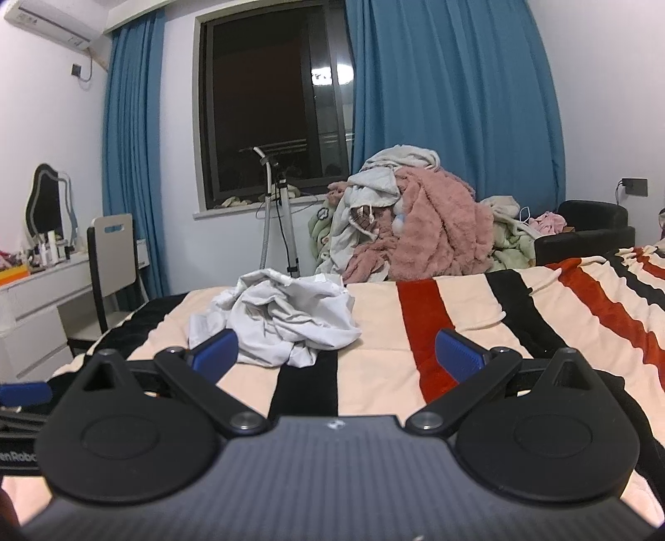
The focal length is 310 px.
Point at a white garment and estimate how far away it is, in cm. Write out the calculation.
Location: (282, 318)
Edges: (270, 367), (281, 273)
Apparent size = √((281 − 270)² + (367 − 273)²) = 95 px
True size ≈ 14.3 cm
Distance from the camera = focal length × true size ÷ apparent size = 310 × 14.3 ÷ 95 = 46.7 cm
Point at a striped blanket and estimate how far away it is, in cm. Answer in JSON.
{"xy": [592, 294], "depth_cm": 48.1}
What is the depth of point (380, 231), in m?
1.268
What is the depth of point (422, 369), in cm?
37.9
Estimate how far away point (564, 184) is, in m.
1.642
